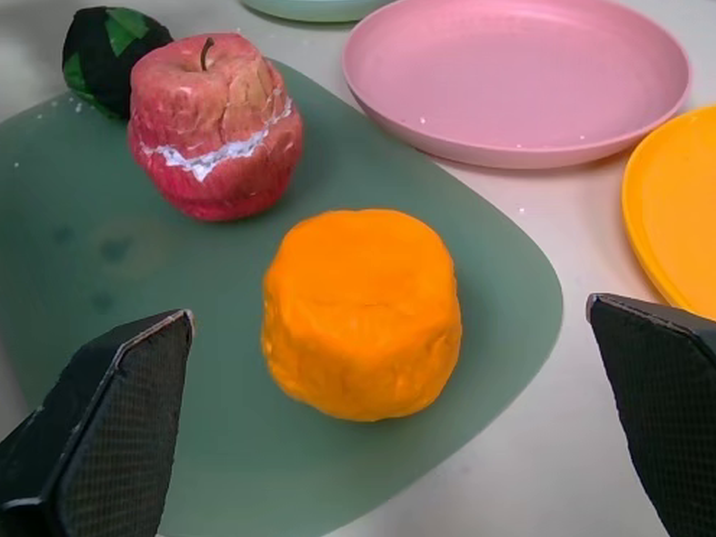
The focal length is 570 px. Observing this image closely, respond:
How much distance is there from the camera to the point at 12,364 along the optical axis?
211mm

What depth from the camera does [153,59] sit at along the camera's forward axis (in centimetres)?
23.5

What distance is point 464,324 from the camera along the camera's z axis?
221 millimetres

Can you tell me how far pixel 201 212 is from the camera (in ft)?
0.817

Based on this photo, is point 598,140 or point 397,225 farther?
point 598,140

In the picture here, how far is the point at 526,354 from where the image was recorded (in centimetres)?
21.2

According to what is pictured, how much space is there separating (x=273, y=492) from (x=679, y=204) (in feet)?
0.714

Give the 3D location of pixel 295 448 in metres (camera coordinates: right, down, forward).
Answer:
(-0.021, 0.059, 0.184)

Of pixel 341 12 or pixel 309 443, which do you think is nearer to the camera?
pixel 309 443

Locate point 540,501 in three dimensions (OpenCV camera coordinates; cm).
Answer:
(5.6, 7.2, 17.4)

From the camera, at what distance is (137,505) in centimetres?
7.1

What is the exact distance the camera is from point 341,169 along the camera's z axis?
29.4 cm

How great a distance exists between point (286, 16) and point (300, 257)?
1.008 feet

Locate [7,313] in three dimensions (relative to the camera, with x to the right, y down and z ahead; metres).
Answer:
(-0.145, 0.019, 0.229)

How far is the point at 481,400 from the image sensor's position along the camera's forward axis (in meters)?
0.198

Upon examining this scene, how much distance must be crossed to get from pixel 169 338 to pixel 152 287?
159 millimetres

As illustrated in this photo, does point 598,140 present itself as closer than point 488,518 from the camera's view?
No

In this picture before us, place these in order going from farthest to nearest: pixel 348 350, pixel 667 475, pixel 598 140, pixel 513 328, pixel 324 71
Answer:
pixel 324 71 > pixel 598 140 > pixel 513 328 > pixel 348 350 > pixel 667 475

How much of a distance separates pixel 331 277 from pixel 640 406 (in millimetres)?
96

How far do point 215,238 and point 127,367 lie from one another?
191mm

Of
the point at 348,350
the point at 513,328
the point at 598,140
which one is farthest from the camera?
the point at 598,140

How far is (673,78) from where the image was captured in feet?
1.030

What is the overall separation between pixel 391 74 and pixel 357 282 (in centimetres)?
23.0
